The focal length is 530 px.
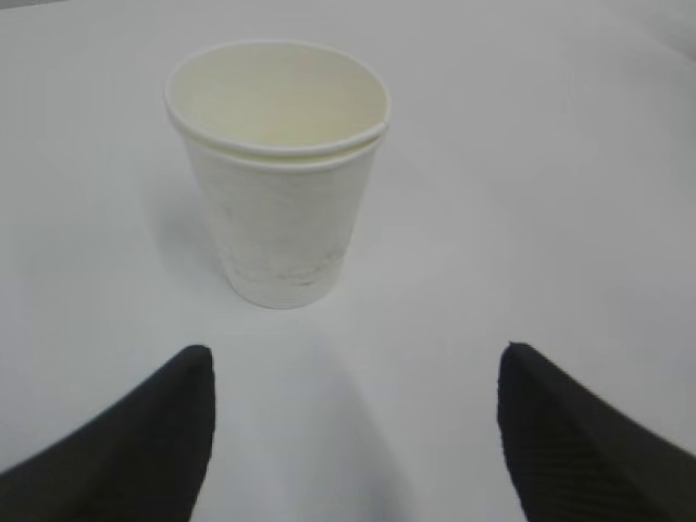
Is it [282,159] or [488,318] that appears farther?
[488,318]

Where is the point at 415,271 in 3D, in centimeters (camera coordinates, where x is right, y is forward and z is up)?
(3.1, 24.7, -1.3)

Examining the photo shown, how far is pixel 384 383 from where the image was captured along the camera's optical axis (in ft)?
0.68

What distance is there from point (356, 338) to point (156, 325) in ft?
0.27

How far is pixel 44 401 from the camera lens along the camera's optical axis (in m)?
0.19

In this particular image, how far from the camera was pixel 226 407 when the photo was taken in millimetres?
196

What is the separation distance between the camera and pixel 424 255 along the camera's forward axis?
25.5 centimetres

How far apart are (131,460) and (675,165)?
0.33 m

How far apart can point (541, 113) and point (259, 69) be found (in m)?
0.21

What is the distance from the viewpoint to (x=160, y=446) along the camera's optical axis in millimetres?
88

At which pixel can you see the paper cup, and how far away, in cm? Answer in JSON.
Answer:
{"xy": [277, 173], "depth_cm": 16.5}

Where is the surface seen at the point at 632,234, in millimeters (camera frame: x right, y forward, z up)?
(144, 273, 4)

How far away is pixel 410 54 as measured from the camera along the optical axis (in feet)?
1.28

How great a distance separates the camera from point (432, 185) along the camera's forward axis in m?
0.29

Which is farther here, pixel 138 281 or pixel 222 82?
pixel 138 281

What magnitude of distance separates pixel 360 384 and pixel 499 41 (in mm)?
313

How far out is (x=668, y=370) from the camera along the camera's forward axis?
21.8 centimetres

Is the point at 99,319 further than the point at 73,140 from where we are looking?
No
